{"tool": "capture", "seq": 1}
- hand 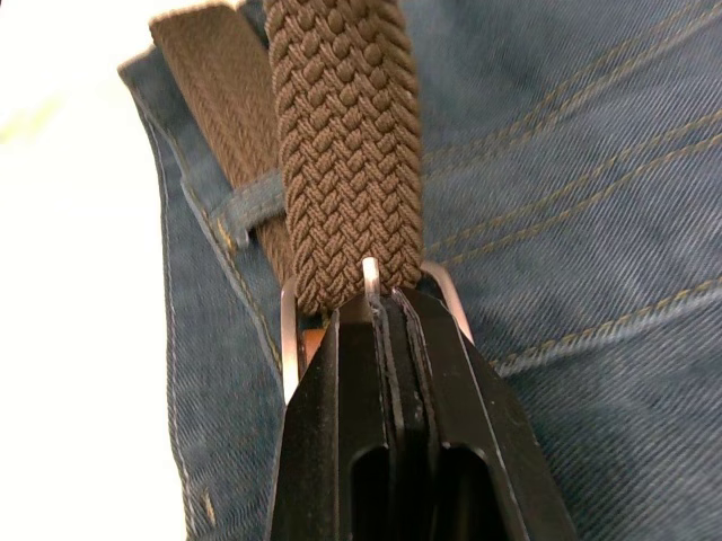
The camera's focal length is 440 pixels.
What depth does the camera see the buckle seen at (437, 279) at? 10cm
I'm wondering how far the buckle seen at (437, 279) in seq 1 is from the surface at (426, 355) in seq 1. 3cm
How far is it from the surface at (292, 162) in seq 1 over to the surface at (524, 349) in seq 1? 7cm
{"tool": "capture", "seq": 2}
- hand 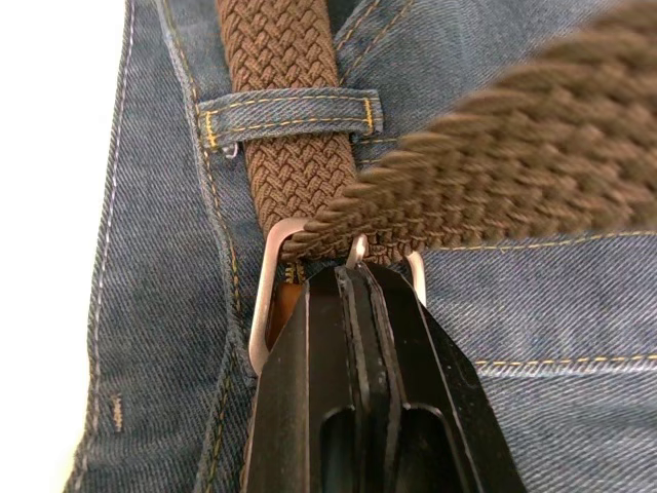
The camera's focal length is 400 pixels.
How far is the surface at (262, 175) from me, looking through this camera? 11cm
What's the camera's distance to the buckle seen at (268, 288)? 9cm
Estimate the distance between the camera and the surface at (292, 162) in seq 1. 9cm
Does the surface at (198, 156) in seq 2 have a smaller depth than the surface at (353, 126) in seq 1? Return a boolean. False
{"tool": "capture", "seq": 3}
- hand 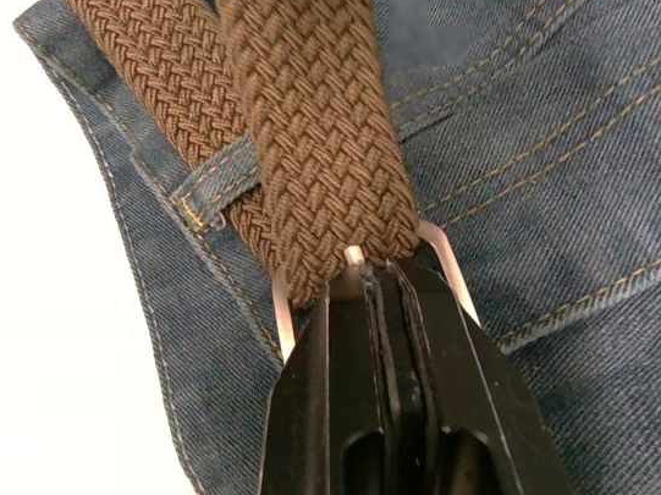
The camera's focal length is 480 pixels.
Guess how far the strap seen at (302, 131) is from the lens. 9cm
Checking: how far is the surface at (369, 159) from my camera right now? 9cm
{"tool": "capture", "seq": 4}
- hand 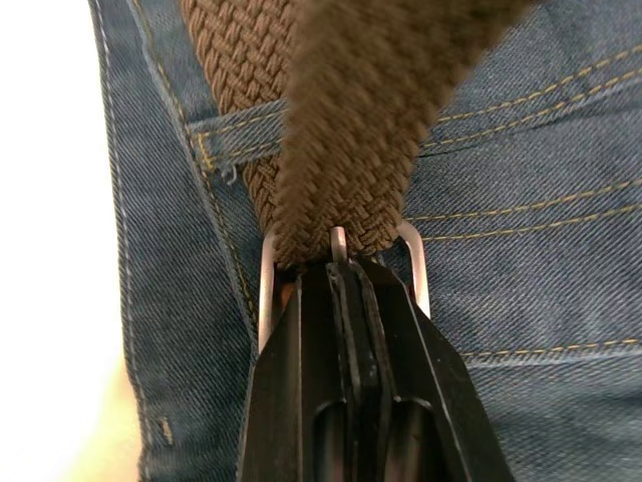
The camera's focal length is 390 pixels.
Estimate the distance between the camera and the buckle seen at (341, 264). 8cm
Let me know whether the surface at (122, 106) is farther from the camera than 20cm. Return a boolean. False
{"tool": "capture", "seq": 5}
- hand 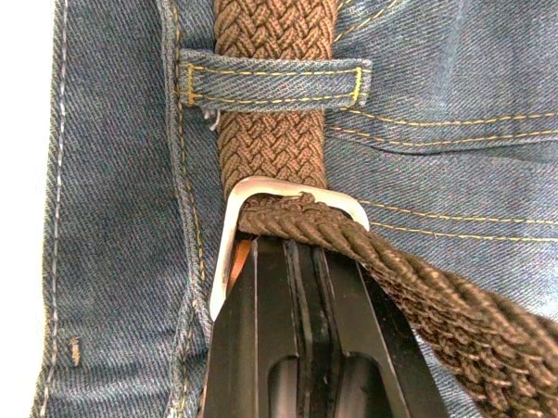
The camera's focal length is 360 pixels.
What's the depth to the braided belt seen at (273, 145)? 9cm
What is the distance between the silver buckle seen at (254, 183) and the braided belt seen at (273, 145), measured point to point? 1cm
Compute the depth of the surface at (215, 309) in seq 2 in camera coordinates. 10cm
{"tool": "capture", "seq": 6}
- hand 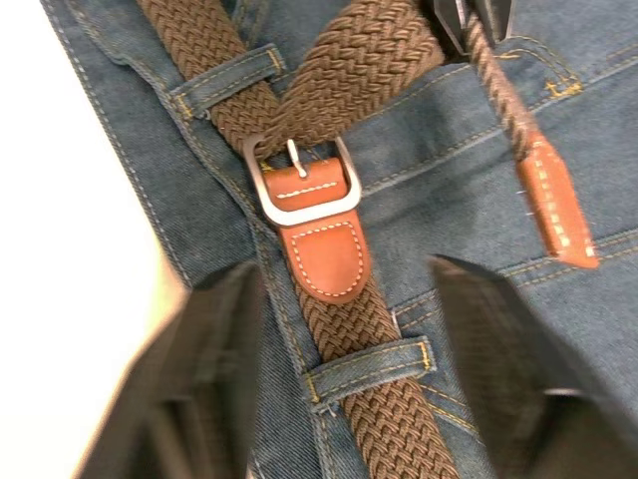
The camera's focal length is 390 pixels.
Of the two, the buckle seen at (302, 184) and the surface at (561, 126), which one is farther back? The surface at (561, 126)
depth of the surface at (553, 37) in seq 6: 18cm
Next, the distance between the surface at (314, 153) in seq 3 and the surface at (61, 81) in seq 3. 11cm
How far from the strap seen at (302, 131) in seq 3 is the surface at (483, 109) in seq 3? 5cm
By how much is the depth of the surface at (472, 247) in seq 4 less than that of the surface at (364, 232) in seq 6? 5cm
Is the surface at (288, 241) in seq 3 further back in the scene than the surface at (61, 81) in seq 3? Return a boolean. False
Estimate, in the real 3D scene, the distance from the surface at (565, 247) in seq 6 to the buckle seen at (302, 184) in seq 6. 8cm
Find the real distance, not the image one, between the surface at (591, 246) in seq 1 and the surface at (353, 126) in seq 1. 7cm
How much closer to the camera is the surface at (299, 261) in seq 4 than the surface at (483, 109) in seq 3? 3cm
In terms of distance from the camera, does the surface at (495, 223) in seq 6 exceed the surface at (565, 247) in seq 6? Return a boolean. True
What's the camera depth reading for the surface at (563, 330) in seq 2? 10cm
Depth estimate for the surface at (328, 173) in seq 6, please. 14cm
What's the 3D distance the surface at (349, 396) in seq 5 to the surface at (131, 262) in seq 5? 7cm
